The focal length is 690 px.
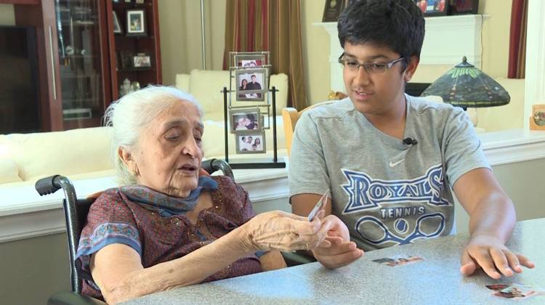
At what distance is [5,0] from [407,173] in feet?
17.1

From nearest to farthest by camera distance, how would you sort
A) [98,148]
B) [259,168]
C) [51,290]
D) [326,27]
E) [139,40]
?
[51,290]
[259,168]
[98,148]
[326,27]
[139,40]

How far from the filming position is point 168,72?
7562 millimetres

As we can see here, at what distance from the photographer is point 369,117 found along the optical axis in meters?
1.68

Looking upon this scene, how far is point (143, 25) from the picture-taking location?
6.87 m

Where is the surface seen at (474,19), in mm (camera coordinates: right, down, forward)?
(1438, -943, 4926)

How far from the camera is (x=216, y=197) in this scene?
1601mm

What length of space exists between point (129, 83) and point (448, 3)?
130 inches

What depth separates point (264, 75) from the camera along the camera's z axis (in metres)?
2.26

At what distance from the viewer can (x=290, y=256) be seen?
5.09 feet

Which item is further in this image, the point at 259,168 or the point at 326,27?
the point at 326,27

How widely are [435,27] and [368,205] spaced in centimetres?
385

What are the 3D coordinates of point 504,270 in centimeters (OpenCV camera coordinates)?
(40, 21, 121)

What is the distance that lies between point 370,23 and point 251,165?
2.56ft

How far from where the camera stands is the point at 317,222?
1.15m

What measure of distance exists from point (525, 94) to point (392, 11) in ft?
5.71

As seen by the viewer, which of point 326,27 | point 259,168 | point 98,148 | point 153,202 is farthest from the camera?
point 326,27

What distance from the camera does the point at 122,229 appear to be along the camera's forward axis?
1.35 metres

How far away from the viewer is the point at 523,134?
9.41 feet

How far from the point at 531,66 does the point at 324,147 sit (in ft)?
5.68

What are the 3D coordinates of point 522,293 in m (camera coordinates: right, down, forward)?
(0.41, 0.23, 1.14)

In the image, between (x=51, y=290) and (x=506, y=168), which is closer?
(x=51, y=290)
